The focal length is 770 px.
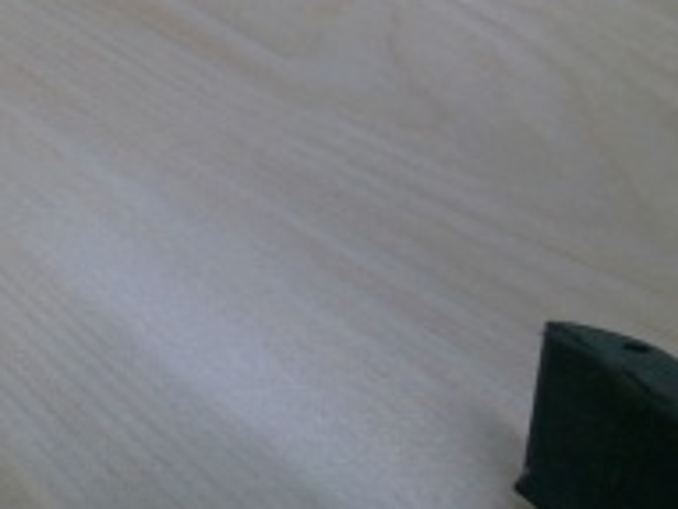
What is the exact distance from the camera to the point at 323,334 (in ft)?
0.417

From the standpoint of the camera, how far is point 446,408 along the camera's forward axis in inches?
4.76

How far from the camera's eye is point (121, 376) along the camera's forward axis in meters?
0.123

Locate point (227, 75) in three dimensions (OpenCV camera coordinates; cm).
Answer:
(-2.3, -3.6, 15.8)

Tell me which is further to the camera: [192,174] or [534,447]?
[192,174]

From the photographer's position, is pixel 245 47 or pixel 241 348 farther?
pixel 245 47

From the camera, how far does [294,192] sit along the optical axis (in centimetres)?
14.3

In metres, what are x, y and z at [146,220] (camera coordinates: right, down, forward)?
(-0.035, -0.006, 0.139)

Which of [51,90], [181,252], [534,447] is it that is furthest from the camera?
[51,90]

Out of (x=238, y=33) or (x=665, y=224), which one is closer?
(x=665, y=224)

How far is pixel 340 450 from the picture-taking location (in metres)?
0.117

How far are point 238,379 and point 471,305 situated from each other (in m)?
0.039

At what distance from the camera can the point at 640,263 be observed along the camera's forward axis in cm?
13.5

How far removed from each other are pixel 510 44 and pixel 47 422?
0.369 ft

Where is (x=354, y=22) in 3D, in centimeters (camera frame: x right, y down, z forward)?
(0.2, -4.7, 16.5)

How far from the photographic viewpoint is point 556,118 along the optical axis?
0.151 meters

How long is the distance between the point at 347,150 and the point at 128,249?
0.146 feet

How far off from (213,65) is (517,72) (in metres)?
0.059

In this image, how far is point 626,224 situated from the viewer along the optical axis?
0.455ft

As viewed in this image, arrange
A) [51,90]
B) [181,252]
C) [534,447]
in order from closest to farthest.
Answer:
[534,447], [181,252], [51,90]

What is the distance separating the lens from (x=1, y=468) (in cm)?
11.3
